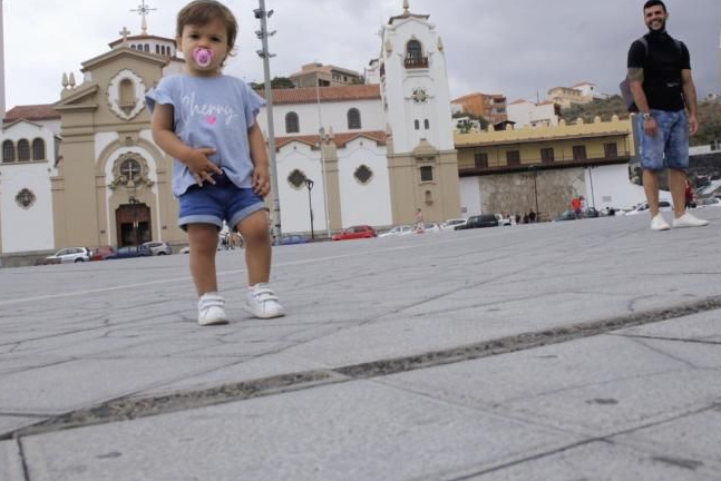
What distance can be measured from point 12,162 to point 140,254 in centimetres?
1123

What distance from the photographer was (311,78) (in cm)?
7303

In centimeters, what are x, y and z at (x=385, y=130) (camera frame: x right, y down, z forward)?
(163, -734, 4746)

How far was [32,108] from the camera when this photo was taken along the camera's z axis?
49.8 meters

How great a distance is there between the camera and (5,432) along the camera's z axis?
1.25m

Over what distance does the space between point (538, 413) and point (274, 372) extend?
664 mm

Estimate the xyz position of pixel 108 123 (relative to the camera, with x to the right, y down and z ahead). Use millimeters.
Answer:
(-15256, -7130, 42913)

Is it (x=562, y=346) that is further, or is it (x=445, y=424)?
(x=562, y=346)

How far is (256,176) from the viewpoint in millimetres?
3140

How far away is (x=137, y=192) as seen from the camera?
139 feet

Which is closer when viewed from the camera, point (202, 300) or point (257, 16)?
point (202, 300)

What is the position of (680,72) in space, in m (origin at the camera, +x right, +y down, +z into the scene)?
(2.80, -1.47, 6.23)

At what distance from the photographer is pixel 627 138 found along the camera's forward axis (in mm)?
53864

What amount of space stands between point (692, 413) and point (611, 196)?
54.8 meters

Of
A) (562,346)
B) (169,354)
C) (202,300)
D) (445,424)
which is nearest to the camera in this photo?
(445,424)

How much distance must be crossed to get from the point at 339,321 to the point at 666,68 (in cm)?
495

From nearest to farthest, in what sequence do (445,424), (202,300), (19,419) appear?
(445,424) < (19,419) < (202,300)

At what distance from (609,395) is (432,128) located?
1784 inches

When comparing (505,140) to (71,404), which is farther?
(505,140)

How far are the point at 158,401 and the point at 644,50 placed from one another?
5.84 metres

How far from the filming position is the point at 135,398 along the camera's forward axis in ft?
4.73

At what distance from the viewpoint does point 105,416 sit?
1.31 meters

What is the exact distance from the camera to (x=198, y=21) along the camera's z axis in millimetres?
3117
